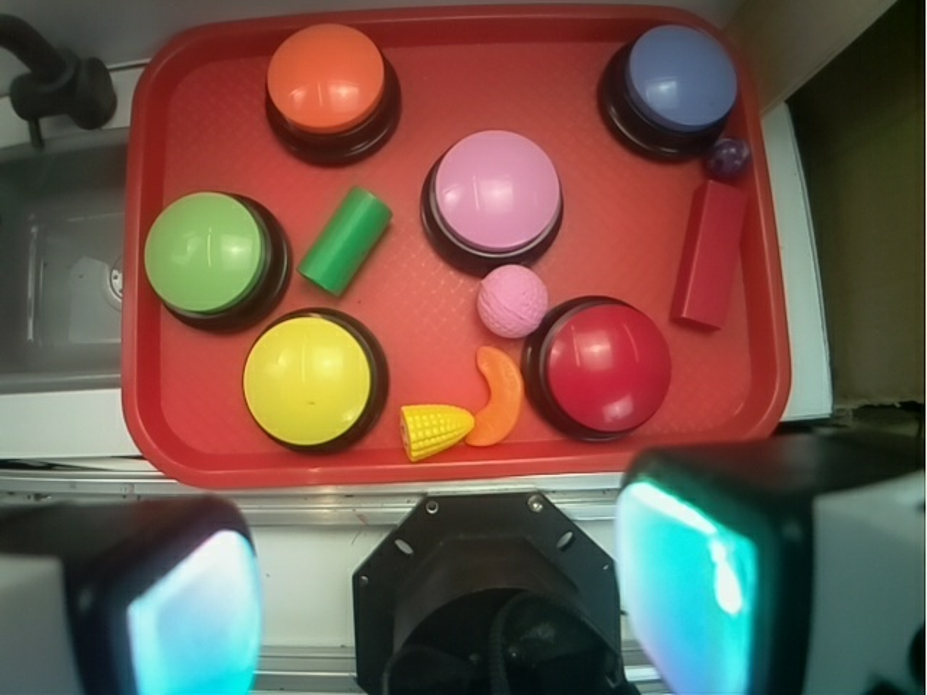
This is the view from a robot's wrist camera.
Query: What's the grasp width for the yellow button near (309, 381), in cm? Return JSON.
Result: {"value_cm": 7.1}
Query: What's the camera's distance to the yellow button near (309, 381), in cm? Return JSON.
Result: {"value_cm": 25.7}
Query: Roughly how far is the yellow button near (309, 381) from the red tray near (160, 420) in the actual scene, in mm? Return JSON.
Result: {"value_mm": 109}
